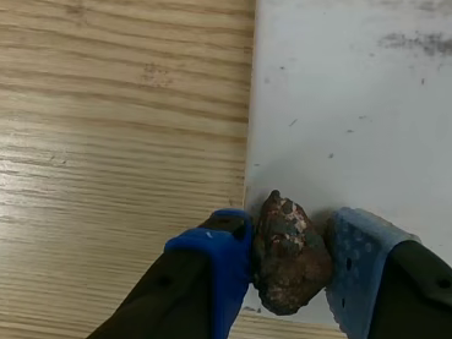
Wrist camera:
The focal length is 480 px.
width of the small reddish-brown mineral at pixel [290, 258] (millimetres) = 20
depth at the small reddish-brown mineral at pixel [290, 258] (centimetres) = 12
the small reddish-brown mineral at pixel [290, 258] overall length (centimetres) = 3
